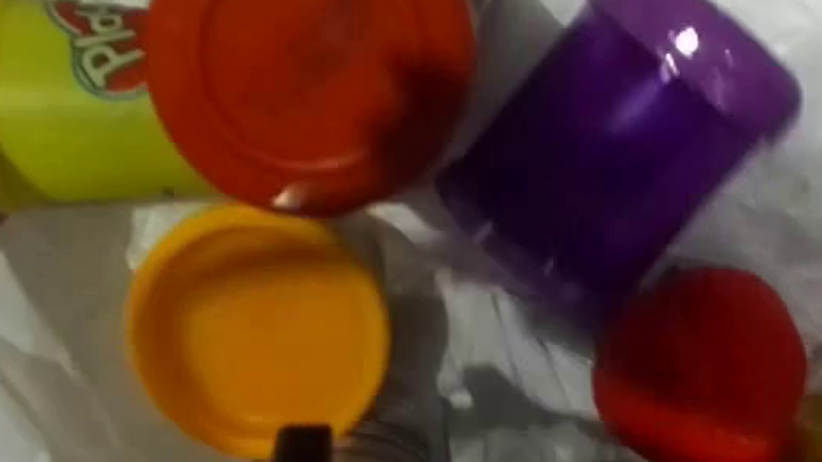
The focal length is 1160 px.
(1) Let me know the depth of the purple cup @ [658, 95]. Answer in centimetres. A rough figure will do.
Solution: ~21 cm
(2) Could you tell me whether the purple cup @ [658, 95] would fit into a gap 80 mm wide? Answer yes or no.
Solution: Yes
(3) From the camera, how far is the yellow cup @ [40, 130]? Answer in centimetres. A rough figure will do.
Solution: ~22 cm
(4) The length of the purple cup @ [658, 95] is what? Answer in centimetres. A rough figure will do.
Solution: ~6 cm
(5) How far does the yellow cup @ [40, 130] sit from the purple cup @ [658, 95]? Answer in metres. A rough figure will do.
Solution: ~0.12 m
